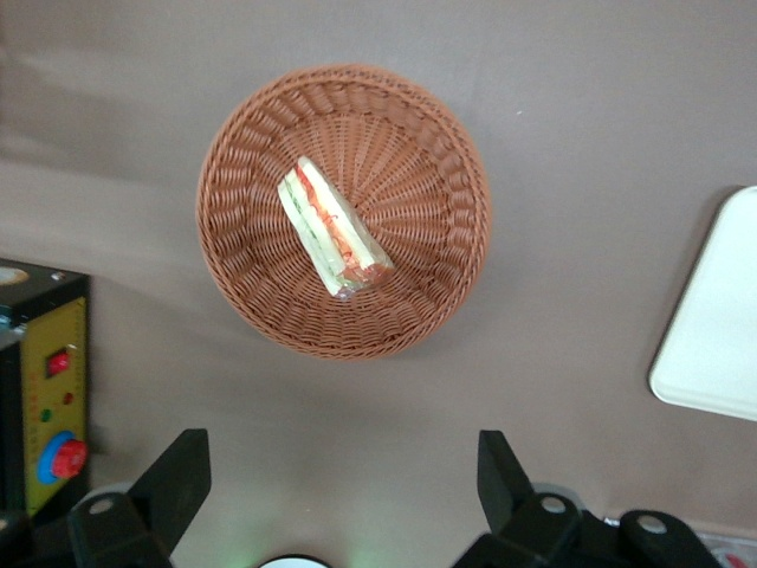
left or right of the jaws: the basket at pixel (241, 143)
Left
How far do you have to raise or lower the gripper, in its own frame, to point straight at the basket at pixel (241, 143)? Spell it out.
Fifteen centimetres up
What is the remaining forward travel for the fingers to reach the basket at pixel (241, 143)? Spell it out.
Thirty-two centimetres
